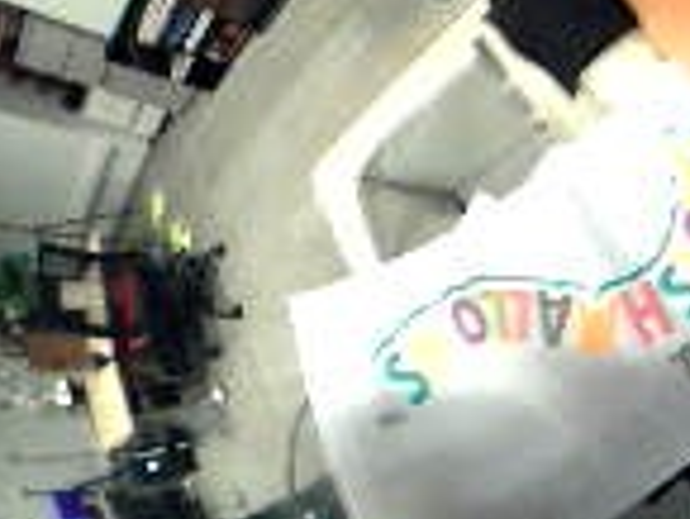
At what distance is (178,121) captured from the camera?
2.82 meters

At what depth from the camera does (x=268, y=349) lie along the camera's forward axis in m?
1.91

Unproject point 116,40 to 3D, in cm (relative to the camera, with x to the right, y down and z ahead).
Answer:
(-148.2, -119.2, 176.6)

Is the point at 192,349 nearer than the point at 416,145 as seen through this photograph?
No

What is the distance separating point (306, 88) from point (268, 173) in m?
0.50

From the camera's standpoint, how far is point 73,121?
2.48m

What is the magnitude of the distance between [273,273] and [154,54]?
160.6cm

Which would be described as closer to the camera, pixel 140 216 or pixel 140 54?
pixel 140 54

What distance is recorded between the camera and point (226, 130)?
7.337 feet

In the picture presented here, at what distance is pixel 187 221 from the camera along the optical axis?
2.56 m

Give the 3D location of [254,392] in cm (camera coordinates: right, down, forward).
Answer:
(-49.3, 74.3, 201.9)

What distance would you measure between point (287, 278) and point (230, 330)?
0.63 metres

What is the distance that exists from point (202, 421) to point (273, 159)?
5.931 feet

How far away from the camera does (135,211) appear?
3408mm

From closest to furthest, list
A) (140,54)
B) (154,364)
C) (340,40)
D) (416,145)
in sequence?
1. (416,145)
2. (340,40)
3. (140,54)
4. (154,364)

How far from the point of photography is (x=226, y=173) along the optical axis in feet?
7.22

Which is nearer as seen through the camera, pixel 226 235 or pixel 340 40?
pixel 340 40

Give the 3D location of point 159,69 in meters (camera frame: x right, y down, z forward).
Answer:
(-1.302, -1.159, 2.076)

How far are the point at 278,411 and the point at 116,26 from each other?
91.83 inches

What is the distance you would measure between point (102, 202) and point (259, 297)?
258.8 cm

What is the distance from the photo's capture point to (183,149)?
2.69m

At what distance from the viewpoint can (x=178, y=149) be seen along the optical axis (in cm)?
275.4

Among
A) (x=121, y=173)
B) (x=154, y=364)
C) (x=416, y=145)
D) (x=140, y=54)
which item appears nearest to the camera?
(x=416, y=145)
